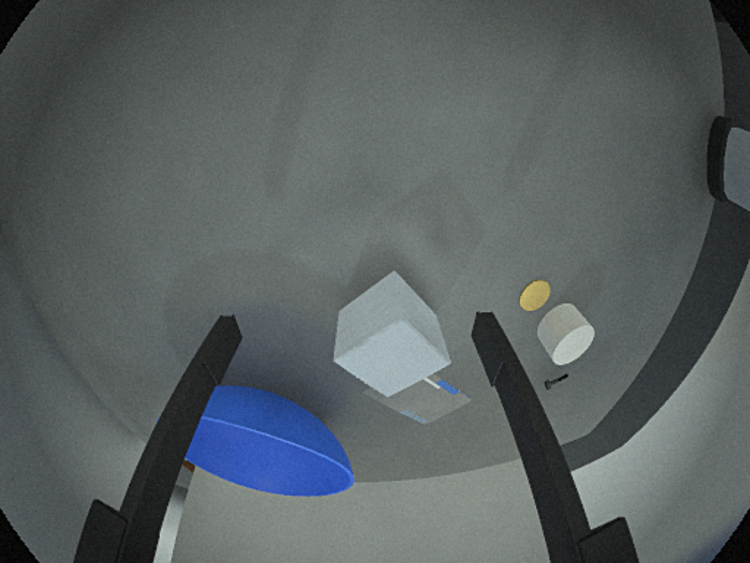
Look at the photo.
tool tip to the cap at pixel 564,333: 14.1 cm
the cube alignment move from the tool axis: right 1.7 cm, down 0.5 cm
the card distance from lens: 21.3 cm
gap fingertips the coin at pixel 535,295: 12.4 cm
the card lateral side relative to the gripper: right
